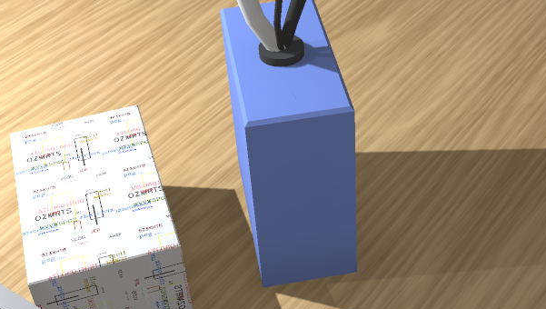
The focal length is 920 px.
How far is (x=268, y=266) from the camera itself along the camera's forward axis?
0.530 meters

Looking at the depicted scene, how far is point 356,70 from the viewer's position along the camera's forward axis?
700 millimetres

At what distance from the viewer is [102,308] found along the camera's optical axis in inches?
19.34

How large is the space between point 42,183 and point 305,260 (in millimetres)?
155

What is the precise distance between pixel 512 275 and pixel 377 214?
0.305 ft

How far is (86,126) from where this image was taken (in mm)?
559

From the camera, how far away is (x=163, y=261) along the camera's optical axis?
48.3 cm

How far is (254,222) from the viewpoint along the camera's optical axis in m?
0.514

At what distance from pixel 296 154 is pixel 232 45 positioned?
0.256 ft

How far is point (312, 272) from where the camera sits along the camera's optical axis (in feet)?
1.767

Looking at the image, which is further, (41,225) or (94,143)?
(94,143)

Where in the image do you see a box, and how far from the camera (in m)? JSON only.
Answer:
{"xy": [100, 230], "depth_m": 0.491}

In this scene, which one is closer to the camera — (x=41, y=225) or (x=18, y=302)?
(x=18, y=302)

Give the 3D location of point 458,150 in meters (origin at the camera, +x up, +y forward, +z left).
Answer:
(0.003, 0.623, -0.125)

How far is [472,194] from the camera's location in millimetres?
590

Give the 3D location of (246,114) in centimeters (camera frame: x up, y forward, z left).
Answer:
(2.0, 46.6, 1.3)

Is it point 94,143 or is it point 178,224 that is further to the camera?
point 178,224

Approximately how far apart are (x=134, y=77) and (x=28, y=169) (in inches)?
7.68
